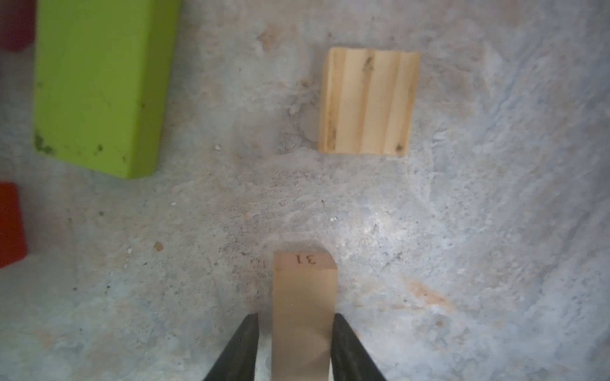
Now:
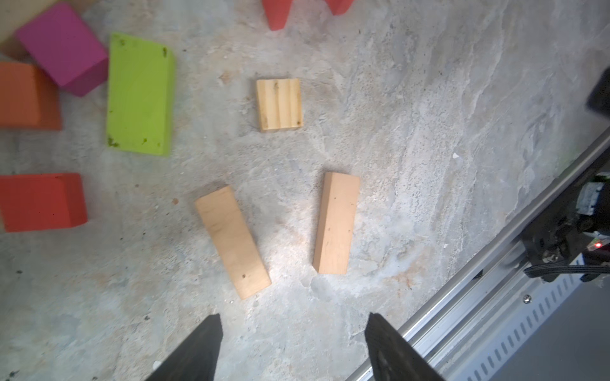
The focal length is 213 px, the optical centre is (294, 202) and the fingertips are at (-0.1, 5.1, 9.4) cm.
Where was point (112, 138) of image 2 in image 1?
[41, 138]
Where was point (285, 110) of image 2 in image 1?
[377, 119]
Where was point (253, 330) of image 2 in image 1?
out of view
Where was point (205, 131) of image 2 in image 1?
[219, 136]
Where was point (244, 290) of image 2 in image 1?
out of view
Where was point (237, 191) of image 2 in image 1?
[260, 246]
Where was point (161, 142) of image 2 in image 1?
[129, 155]
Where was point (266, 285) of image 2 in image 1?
out of view
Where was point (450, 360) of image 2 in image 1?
out of view
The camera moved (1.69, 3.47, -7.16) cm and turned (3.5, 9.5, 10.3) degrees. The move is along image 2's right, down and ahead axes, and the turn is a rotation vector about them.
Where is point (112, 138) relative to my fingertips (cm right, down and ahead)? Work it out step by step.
Same point in image 1: (41, 138)
Lens distortion: small
Without the rotation = (41, 138) rotated by (-3.5, -9.5, -10.3) degrees = (-71, 198)
Shift in x = -71 - 112 = -183 px
Pixels from centre = -71 - 294 = -365 px
Depth = (focal length × move right - pixels from centre × move ahead) / shift = (213 × 1.69 - (-365) × (-7.16)) / (-183) = (359.97 - 2613.4) / (-183) = -2253.43 / (-183) = 12.3 cm
Right of the camera ≈ -10.5 cm
Down from the camera ≈ -3.5 cm
Offset = (right, down, depth) - fingertips = (-10.5, -3.5, 12.3) - (-0.1, 5.1, 9.4) = (-10.4, -8.6, 2.9) cm
Would closing now pinch that exact spot? no
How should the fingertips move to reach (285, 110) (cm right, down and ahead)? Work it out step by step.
Same point in image 1: (377, 119)
Lens distortion: small
Without the rotation = (377, 119) rotated by (-3.5, -9.5, -10.3) degrees = (324, 127)
Shift in x = 324 - 285 = 39 px
Pixels from centre = 324 - 294 = 30 px
Depth = (focal length × move right - pixels from centre × move ahead) / shift = (213 × 1.69 - 30 × (-7.16)) / 39 = (359.97 - (-214.8)) / 39 = 574.77 / 39 = 14.7 cm
Right of the camera ≈ -0.6 cm
Down from the camera ≈ -6.0 cm
Offset = (right, down, depth) - fingertips = (-0.6, -6.0, 14.7) - (-0.1, 5.1, 9.4) = (-0.5, -11.1, 5.3) cm
Would closing now pinch that exact spot? no
